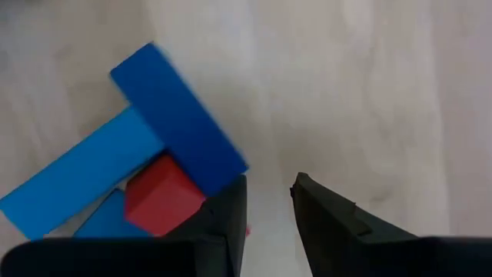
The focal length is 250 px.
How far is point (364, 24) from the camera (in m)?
0.13
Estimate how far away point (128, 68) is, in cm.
10.5
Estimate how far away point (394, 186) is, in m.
0.14
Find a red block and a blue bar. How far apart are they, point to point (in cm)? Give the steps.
Red block: pixel (164, 197), depth ≈ 10.6 cm
Blue bar: pixel (86, 172), depth ≈ 10.9 cm
Offset across the image ≈ 3.7 cm
Depth offset = 10.9 − 10.6 = 0.3 cm
Distance = √(offset across the image² + depth offset²) = √(3.7² + 0.3²) = 3.7 cm
